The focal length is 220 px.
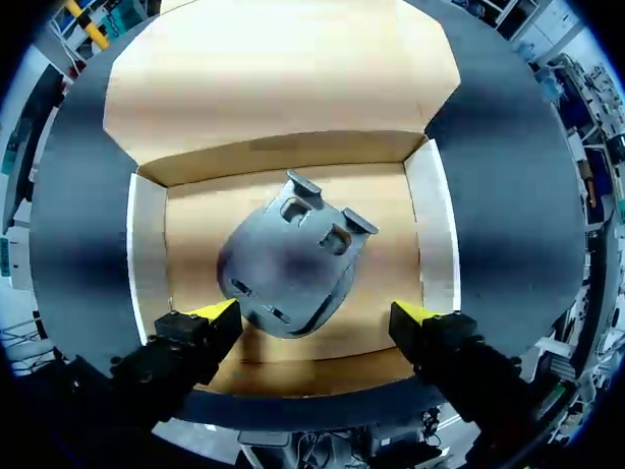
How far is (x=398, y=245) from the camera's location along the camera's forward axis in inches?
5.37

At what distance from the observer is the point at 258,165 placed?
132mm

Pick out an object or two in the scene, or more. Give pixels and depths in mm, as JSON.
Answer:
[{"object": "box", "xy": [437, 222], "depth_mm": 110}]

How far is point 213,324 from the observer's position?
3.03 inches

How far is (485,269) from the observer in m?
0.14

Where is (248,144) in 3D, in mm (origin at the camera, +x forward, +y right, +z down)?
(110, -36, -50)

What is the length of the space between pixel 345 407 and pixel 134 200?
8.34 inches

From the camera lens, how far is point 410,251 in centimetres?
13.6

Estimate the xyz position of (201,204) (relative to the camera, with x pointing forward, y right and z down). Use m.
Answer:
(0.136, -0.079, -0.020)

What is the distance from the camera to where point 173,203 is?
0.445 ft

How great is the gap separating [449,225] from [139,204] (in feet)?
0.62

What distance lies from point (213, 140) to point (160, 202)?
72 mm

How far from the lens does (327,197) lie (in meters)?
0.14

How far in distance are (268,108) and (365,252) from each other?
0.10m

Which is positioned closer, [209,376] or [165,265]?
[209,376]

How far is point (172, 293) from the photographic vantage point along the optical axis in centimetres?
13.1

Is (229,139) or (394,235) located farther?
(394,235)

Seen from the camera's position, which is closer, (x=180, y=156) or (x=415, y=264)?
(x=180, y=156)
